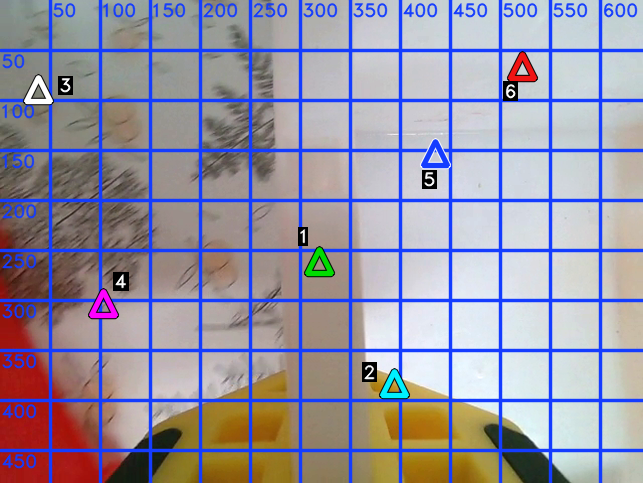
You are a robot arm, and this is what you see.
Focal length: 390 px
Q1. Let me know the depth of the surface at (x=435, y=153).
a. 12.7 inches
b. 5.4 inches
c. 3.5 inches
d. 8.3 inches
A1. b. 5.4 inches

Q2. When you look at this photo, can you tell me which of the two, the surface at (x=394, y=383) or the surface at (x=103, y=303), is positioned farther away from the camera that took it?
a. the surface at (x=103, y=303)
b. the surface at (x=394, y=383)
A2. a. the surface at (x=103, y=303)

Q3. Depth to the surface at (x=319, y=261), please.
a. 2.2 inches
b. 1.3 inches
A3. a. 2.2 inches

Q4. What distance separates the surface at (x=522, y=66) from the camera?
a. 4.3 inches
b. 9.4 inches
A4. a. 4.3 inches

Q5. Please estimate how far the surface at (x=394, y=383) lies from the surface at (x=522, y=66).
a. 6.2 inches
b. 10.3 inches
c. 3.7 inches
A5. c. 3.7 inches

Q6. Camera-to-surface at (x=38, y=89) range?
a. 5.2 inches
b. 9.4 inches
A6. a. 5.2 inches

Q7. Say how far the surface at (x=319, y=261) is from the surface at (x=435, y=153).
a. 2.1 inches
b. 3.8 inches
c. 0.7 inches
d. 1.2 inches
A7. b. 3.8 inches

